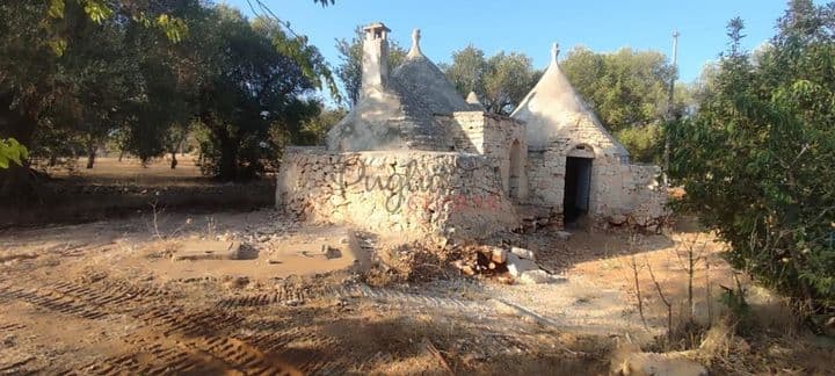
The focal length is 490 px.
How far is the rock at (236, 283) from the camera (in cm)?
613.9
